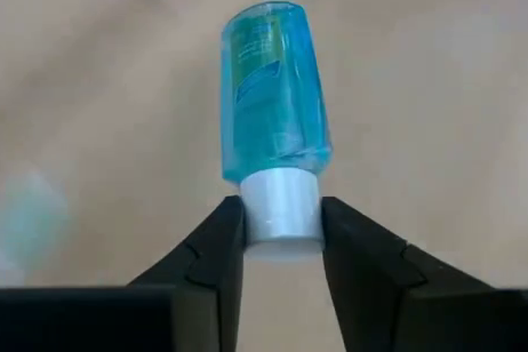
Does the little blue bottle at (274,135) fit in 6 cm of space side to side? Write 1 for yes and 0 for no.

1

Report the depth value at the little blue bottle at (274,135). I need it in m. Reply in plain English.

From the lens, the little blue bottle at (274,135) is about 0.100 m away.

